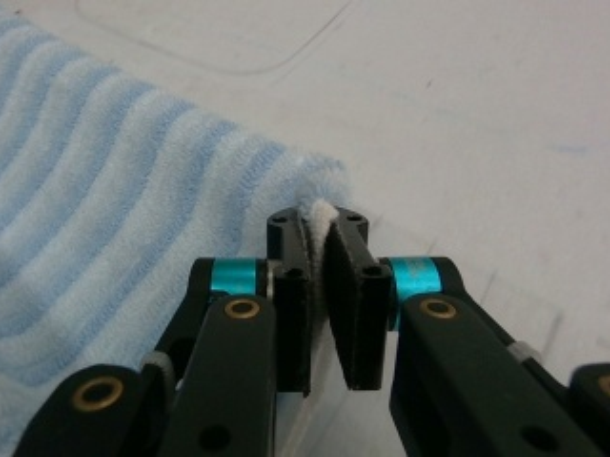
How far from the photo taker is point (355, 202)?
146 mm

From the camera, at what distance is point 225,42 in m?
0.20

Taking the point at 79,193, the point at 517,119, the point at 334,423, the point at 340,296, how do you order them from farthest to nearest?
the point at 517,119
the point at 79,193
the point at 334,423
the point at 340,296

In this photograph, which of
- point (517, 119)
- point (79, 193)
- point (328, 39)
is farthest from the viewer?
point (328, 39)

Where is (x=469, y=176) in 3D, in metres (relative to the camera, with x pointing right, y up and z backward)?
(0.058, 0.019, -0.151)

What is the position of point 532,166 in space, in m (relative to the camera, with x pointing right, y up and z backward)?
(0.080, 0.022, -0.153)

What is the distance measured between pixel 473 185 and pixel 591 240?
1.51 inches

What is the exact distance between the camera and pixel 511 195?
5.78 inches

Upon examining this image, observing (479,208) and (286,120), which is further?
(286,120)

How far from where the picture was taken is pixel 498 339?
64 millimetres

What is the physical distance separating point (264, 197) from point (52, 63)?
12.0 cm

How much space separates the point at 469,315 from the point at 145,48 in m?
0.19

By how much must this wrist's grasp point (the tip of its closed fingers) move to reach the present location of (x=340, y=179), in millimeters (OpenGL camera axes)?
(11, 21, -13)

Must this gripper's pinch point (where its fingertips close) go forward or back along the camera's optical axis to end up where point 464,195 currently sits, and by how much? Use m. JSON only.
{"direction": "forward", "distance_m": 0.034}

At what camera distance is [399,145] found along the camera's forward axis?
0.523 feet

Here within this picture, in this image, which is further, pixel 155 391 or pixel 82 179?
pixel 82 179

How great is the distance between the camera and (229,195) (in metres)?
0.12

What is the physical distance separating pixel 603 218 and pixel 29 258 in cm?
19.1

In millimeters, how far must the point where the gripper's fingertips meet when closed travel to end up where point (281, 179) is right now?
21

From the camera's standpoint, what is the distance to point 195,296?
7.6 centimetres

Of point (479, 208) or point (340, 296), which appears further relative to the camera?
point (479, 208)

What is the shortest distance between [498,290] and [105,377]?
0.11 meters

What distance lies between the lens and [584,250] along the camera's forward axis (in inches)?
5.33

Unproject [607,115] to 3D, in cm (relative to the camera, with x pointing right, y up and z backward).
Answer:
(11.4, 4.3, -16.6)

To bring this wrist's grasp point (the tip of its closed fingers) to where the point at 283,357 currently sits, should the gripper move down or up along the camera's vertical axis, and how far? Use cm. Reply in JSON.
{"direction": "down", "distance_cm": 1.8}

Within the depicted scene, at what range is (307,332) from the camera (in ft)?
0.26
